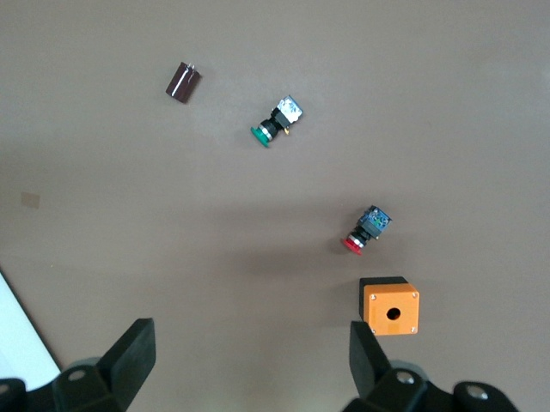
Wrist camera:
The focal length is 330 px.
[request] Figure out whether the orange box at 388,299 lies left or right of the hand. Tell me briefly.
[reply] That's right.
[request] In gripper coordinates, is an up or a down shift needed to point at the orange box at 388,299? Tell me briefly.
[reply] You'd move down.
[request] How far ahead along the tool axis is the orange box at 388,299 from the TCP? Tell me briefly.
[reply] About 12.9 in, forward only.
